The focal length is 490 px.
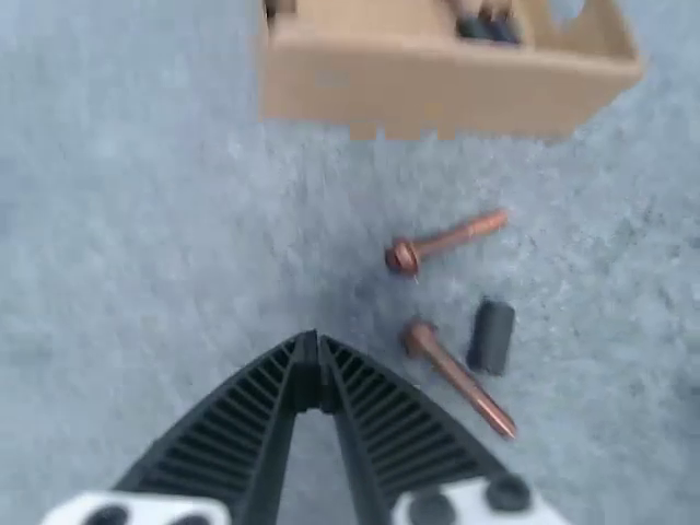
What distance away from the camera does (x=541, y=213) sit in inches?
11.41

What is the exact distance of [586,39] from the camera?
0.29 metres

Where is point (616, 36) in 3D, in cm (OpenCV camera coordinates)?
(14.4, -12.2, 26.7)

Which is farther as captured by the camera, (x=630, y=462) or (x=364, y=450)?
(x=630, y=462)

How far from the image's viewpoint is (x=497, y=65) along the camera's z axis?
0.23 m

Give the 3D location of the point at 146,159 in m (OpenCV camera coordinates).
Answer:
(-0.097, -0.050, 0.238)

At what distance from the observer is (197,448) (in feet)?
0.28

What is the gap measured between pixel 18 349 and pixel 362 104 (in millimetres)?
192

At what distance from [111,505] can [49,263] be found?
0.17m

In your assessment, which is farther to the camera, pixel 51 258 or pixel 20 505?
pixel 51 258

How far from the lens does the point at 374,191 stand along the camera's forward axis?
0.27 meters

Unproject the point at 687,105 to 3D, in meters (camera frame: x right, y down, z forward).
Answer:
(0.242, -0.113, 0.353)

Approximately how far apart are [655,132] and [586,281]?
13.2cm

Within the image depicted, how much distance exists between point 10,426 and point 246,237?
0.399 ft

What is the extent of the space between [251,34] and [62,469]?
231 mm

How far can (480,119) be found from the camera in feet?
0.92

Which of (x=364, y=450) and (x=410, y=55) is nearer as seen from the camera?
(x=364, y=450)

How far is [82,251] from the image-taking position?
0.22m

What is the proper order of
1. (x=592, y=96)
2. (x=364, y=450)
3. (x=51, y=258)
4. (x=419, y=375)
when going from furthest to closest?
(x=592, y=96), (x=419, y=375), (x=51, y=258), (x=364, y=450)

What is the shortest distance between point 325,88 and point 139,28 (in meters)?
0.11

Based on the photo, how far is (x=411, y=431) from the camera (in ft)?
0.30

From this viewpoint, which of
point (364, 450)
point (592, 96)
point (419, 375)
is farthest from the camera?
point (592, 96)

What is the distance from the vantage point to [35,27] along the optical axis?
244 mm
